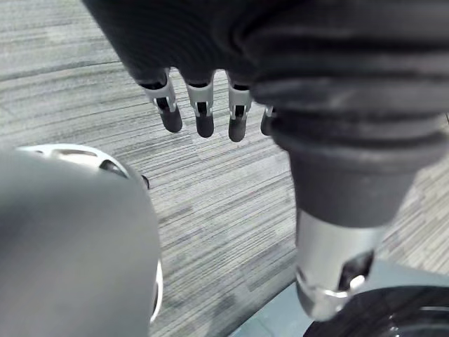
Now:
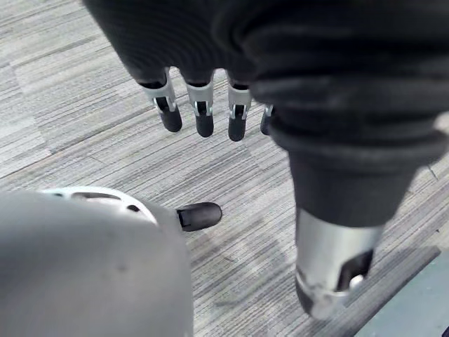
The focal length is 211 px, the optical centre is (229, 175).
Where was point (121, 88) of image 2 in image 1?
[55, 31]
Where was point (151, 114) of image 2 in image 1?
[86, 72]
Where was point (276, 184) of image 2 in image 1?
[211, 175]
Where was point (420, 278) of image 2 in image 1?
hidden
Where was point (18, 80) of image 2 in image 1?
out of view
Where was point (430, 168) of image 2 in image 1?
hidden
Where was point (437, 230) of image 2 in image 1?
hidden
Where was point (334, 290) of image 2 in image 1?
on the gripper
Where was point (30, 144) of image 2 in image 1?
out of view
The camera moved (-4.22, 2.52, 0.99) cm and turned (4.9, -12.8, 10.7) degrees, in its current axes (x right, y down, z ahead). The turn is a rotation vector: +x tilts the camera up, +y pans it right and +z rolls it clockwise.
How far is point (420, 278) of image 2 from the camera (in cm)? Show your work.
Match in image 1: hidden, so can't triangulate
Estimated depth ≈ 54.7 cm
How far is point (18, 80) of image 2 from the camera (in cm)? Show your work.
Match in image 1: out of view, so can't triangulate
Estimated depth ≈ 59.8 cm
